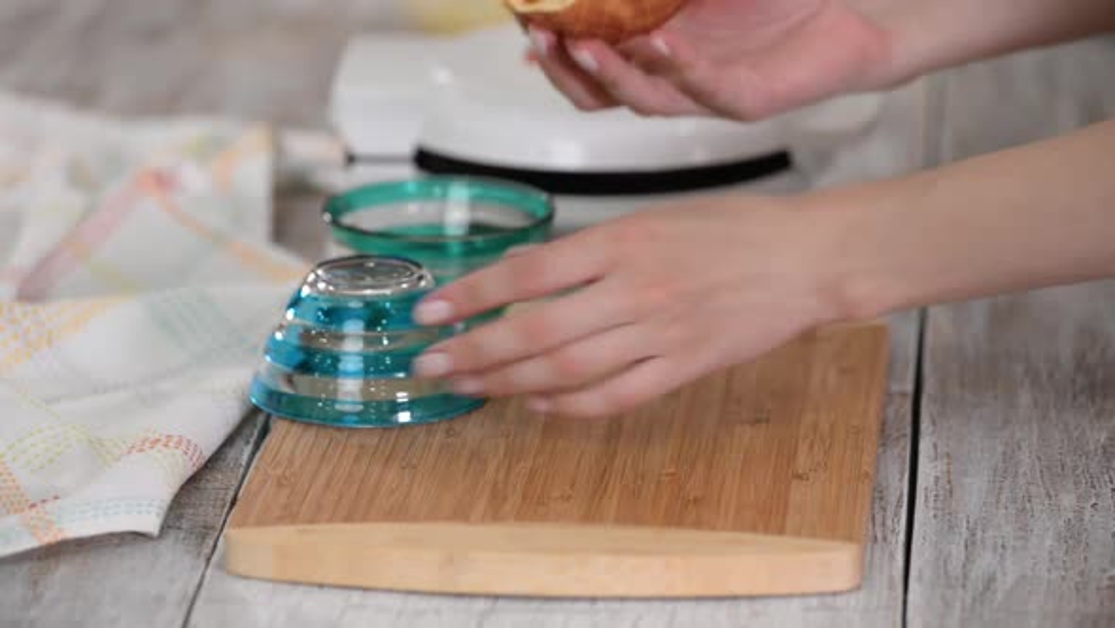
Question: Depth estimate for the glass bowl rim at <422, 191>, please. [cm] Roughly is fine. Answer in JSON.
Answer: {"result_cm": 124}

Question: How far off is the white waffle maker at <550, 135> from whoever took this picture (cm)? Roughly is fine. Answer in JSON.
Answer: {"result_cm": 133}

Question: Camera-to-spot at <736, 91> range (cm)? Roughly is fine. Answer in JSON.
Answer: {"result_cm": 117}

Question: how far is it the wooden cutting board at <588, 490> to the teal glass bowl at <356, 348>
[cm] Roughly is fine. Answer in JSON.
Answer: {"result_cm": 12}

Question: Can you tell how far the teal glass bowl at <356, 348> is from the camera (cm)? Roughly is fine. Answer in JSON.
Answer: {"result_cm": 107}

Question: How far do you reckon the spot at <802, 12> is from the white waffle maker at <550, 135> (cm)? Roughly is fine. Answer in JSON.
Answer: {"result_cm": 17}

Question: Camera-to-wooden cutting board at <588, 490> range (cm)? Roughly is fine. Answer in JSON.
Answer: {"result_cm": 102}

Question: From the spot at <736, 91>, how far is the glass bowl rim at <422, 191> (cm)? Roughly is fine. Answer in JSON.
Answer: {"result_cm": 16}

